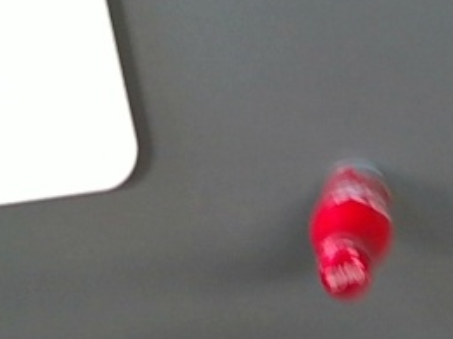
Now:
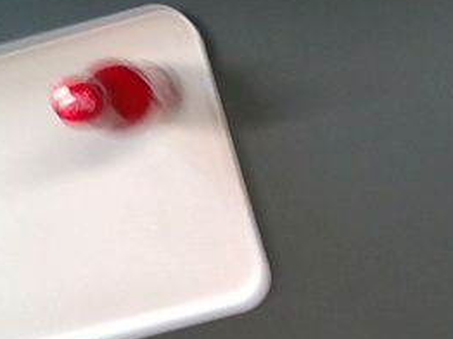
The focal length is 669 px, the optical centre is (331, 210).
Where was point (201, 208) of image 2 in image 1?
[70, 69]
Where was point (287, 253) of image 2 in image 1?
[165, 132]
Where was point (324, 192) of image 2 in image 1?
[210, 66]
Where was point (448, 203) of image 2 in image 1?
[351, 94]
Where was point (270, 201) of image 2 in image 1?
[149, 70]
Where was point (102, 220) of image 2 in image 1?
out of view
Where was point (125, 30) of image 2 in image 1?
out of view
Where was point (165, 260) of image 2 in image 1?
[28, 124]
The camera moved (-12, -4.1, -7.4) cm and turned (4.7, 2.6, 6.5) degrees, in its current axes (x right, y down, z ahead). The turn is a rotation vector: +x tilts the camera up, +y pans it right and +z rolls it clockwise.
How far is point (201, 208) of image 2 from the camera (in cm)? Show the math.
In image 1: (70, 69)
Lens distortion: small
Corrected for the turn = (70, 69) rotated by (-4.7, -2.6, -6.5) degrees = (26, 155)
Parallax in x = 26 - 201 = -175 px
Pixels from centre = 26 - 331 = -305 px
Depth = (focal length * move right - pixels from centre * move ahead) / parallax = (669 * (-12) - (-305) * (-7.4)) / (-175) = (-8028 - 2257) / (-175) = -10285 / (-175) = 58.8 cm
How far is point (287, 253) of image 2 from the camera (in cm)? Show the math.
In image 1: (165, 132)
Lens distortion: small
Corrected for the turn = (165, 132) rotated by (-4.7, -2.6, -6.5) degrees = (129, 208)
Parallax in x = 129 - 287 = -158 px
Pixels from centre = 129 - 331 = -202 px
Depth = (focal length * move right - pixels from centre * move ahead) / parallax = (669 * (-12) - (-202) * (-7.4)) / (-158) = (-8028 - 1494.8) / (-158) = -9522.8 / (-158) = 60.3 cm
